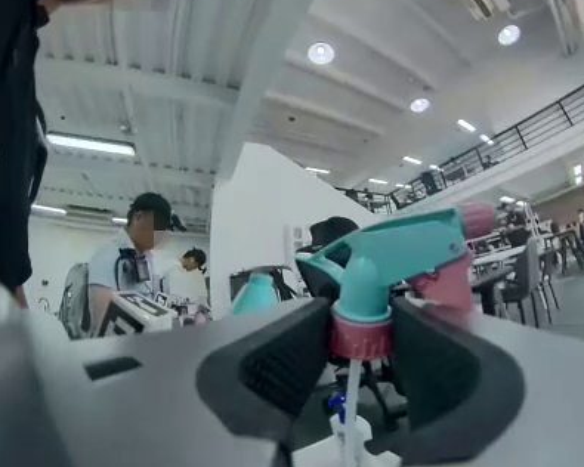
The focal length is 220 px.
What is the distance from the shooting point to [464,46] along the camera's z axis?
299.0cm

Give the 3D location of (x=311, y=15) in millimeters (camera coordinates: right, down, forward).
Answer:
(74, -4208, 3186)

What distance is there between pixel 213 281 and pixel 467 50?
7.003m

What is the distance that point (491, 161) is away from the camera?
3.865 metres

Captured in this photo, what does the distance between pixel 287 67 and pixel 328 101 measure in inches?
61.42

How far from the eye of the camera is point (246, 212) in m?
3.602

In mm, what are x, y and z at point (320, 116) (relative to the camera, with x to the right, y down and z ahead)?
(670, -3313, 5785)

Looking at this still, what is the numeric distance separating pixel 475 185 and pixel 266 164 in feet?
15.795

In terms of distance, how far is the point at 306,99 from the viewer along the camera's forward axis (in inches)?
212.01

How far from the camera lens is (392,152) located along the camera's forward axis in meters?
6.254

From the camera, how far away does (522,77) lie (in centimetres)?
246.4

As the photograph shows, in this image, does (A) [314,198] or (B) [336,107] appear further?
(B) [336,107]

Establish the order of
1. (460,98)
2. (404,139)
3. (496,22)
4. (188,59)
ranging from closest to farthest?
(188,59)
(496,22)
(460,98)
(404,139)

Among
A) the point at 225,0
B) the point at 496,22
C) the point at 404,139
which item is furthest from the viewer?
the point at 404,139

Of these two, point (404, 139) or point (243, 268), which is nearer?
point (243, 268)

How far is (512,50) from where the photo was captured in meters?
2.381

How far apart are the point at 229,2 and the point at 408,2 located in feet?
13.152

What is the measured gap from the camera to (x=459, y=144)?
15.431 ft

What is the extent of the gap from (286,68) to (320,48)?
1.209m

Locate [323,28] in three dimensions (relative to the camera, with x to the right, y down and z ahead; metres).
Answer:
(0.365, -4.174, 3.459)

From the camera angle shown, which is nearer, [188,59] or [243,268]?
[188,59]

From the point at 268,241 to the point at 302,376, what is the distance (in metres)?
3.641

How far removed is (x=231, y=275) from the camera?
301.7 cm
